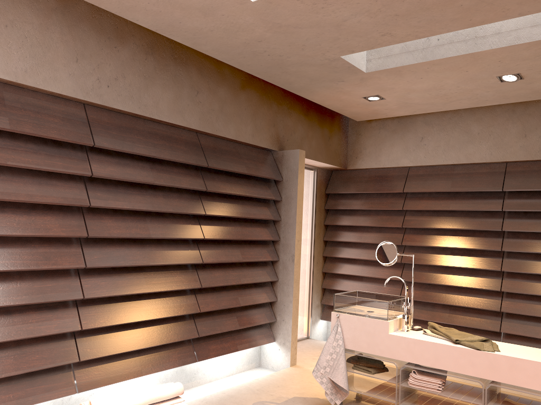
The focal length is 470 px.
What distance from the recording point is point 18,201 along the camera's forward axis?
2573 millimetres

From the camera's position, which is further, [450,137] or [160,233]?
[450,137]

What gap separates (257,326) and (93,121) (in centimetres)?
233

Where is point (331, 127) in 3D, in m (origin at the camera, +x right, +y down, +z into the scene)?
(0.69, -0.85, 5.30)

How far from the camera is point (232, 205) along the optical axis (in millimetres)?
3973

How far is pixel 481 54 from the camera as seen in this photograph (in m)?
3.19

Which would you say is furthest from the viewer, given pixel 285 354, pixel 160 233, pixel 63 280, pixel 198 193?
pixel 285 354

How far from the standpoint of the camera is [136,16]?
2.85 m

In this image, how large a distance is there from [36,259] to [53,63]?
1160mm

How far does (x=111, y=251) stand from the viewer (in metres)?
3.07

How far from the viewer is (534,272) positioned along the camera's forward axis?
4227mm

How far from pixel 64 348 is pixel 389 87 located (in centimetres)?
315

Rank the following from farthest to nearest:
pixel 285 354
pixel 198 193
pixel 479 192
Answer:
pixel 479 192
pixel 285 354
pixel 198 193

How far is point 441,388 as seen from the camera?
9.16 feet

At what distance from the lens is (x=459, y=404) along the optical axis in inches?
116

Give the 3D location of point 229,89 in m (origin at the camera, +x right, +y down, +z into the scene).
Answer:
(-0.35, -0.96, 3.99)

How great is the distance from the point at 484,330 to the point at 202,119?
3.32m

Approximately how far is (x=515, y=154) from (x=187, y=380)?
3.62 meters

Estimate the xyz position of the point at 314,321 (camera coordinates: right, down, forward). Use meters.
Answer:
(0.52, 1.40, 5.49)

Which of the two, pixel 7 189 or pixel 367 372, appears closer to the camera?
pixel 7 189

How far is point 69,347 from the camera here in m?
2.84

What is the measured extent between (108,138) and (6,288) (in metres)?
1.07
